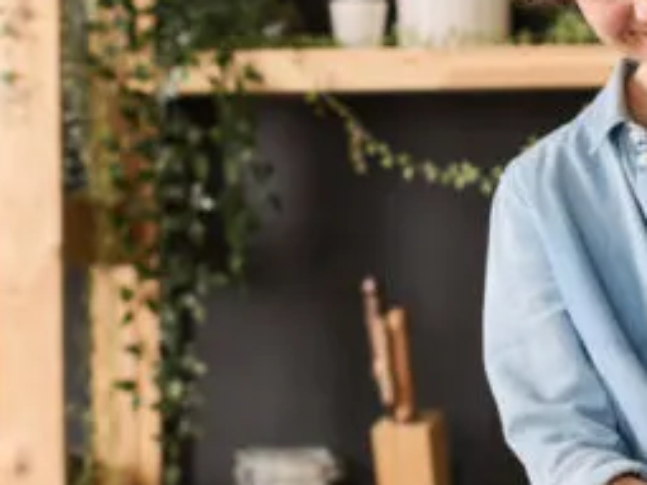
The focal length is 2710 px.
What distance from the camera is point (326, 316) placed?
418 cm

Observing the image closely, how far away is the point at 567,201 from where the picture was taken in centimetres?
238

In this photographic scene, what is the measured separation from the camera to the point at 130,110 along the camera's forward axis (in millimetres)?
3947

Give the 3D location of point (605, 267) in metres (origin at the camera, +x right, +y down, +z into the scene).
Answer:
(0.25, 0.02, 2.37)

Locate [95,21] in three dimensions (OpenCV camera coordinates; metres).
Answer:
(-0.33, -0.32, 3.93)

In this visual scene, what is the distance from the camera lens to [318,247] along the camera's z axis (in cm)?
417

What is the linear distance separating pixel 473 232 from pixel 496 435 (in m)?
0.31

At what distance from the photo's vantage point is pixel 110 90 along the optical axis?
13.3ft

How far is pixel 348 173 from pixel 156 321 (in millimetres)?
370

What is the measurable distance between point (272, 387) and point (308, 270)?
0.19 metres

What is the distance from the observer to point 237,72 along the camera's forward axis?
391 cm

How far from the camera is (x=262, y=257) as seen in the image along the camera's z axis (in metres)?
4.19

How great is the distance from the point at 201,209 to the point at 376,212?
0.28 meters

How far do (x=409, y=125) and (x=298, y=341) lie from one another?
1.25ft

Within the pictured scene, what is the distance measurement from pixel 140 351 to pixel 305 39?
53cm

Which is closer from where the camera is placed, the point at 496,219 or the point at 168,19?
the point at 496,219

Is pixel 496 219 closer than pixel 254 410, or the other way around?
pixel 496 219

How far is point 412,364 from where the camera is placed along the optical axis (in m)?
4.14

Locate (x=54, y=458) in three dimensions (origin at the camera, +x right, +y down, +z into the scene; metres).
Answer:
(-0.38, 0.31, 3.89)

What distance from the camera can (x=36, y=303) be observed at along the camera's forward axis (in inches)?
153

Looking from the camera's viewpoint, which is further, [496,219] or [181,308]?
[181,308]
